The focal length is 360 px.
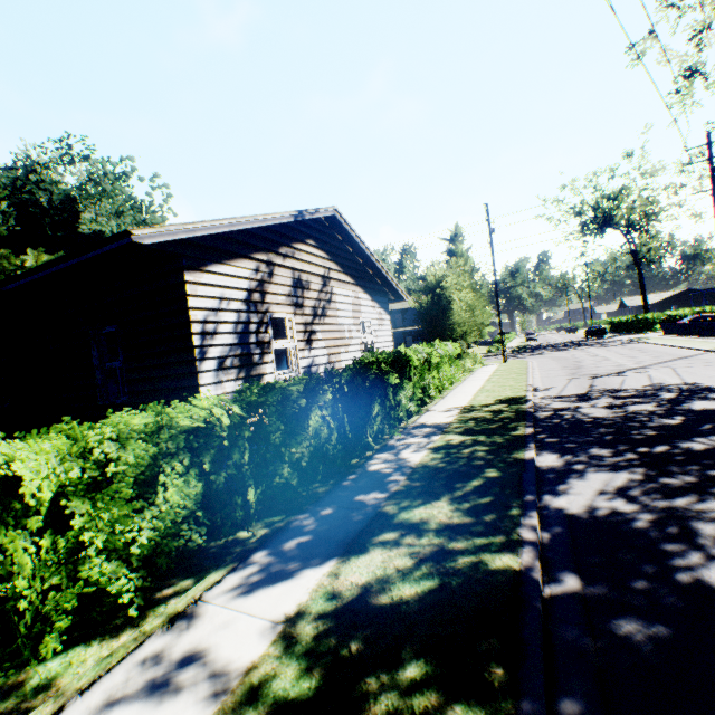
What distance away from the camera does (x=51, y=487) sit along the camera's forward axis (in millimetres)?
3180

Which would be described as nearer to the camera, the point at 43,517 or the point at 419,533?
the point at 43,517

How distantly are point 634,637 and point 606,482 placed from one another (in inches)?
126

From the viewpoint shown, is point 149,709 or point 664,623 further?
point 664,623

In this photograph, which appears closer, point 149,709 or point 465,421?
point 149,709

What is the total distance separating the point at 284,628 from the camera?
3195mm

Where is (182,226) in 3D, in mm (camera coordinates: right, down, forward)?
(-2772, -2081, 5668)

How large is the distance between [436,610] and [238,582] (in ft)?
7.13

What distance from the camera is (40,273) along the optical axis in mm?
6098

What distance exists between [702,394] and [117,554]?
13920 millimetres

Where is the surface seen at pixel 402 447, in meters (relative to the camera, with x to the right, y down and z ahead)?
(1.05, 2.09, 8.32)

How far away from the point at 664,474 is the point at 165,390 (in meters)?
8.56

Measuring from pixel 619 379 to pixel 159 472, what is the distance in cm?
1637

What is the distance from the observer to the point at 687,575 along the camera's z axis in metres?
3.38

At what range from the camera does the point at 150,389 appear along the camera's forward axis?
6988mm

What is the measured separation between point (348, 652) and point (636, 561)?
3058mm

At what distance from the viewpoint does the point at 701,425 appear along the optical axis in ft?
24.9

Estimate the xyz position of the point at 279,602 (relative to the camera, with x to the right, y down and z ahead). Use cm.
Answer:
(-77, 243, 355)

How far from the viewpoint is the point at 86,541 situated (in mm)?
3568

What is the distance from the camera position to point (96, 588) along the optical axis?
3645 millimetres

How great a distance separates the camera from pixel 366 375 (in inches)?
322

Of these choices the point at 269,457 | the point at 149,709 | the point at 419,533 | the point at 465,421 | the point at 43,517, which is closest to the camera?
the point at 149,709

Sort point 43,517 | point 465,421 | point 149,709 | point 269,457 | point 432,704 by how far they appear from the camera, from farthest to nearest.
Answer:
point 465,421, point 269,457, point 43,517, point 149,709, point 432,704
